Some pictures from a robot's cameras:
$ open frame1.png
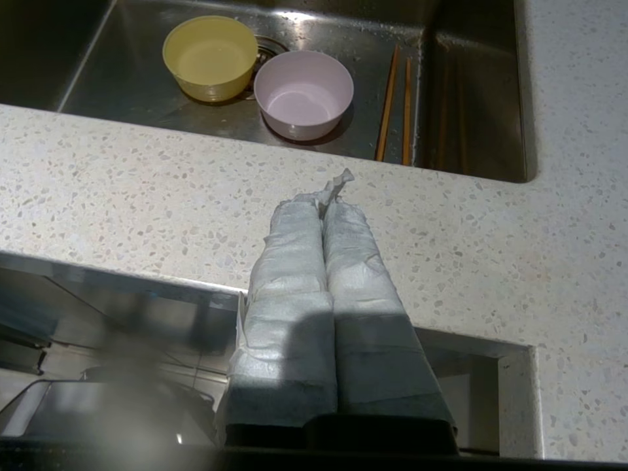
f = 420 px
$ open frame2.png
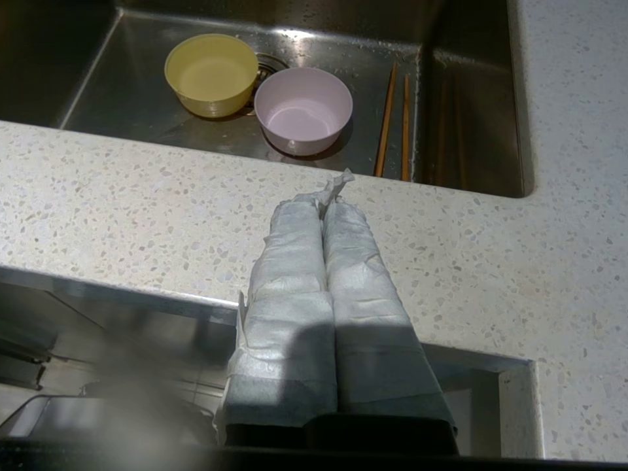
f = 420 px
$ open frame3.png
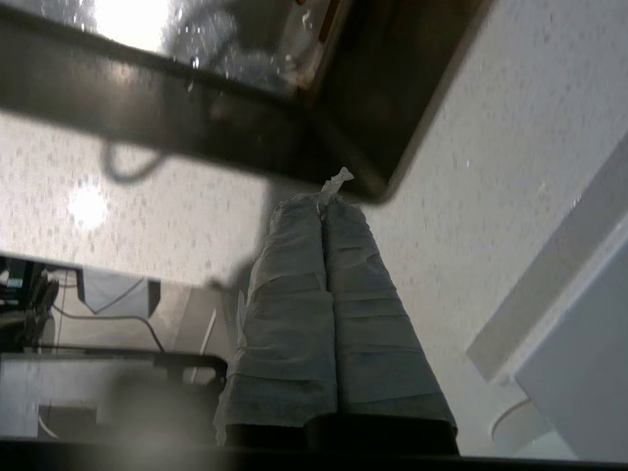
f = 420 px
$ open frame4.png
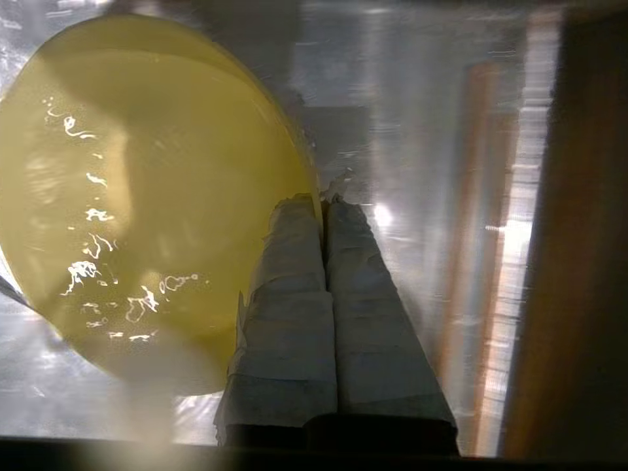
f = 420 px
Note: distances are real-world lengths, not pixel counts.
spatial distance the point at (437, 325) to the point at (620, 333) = 3.5 inches
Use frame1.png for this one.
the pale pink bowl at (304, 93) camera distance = 21.5 inches
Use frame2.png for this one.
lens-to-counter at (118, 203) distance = 9.9 inches
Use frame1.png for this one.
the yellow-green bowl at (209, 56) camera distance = 21.6 inches
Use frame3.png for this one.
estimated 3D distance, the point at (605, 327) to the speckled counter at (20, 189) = 16.9 inches
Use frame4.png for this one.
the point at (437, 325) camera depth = 10.6 inches
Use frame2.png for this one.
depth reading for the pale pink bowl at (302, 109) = 21.9 inches
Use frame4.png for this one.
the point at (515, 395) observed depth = 10.4 inches
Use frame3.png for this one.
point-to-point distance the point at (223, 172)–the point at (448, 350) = 11.1 inches
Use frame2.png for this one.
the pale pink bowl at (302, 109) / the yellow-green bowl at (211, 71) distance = 5.3 inches
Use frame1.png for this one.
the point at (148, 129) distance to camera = 10.5 inches
